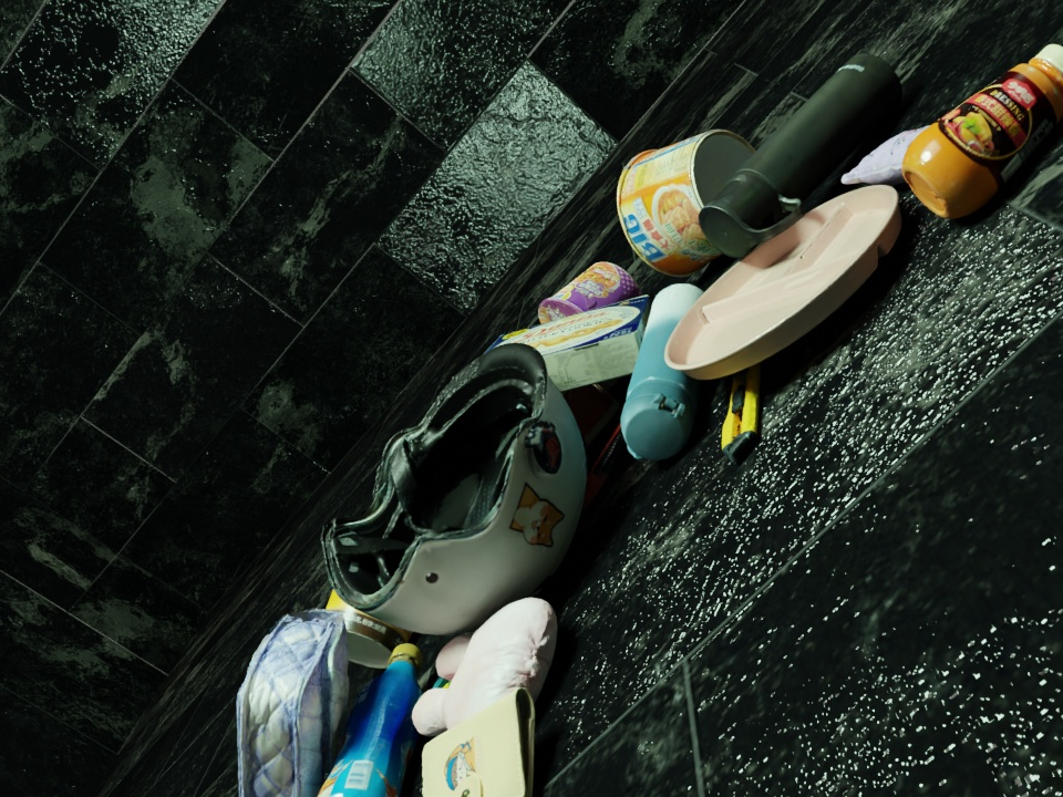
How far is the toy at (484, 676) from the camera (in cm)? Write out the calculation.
Edge pixels: (414, 705), (554, 654)
Real size across the view ≈ 11.5 cm
Size in the image = √((554 − 414)² + (705 − 654)²) = 149 px
Focal length ≈ 1020 px
Distance = focal length × real size / size in the image = 1020 × 11.5 / 149 = 78.7 cm
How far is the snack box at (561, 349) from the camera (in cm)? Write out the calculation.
Edge pixels: (490, 349), (648, 305)
Real size across the view ≈ 17.3 cm
Size in the image = √((648 − 490)² + (349 − 305)²) = 164 px
Distance = focal length × real size / size in the image = 1020 × 17.3 / 164 = 107.6 cm
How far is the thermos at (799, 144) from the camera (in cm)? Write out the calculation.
Edge pixels: (889, 64), (715, 248)
Real size across the view ≈ 23.7 cm
Size in the image = √((889 − 715)² + (248 − 64)²) = 253 px
Distance = focal length × real size / size in the image = 1020 × 23.7 / 253 = 95.5 cm
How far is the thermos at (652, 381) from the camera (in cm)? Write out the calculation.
Edge pixels: (692, 284), (647, 461)
Real size across the view ≈ 16.6 cm
Size in the image = √((692 − 647)² + (461 − 284)²) = 183 px
Distance = focal length × real size / size in the image = 1020 × 16.6 / 183 = 92.5 cm
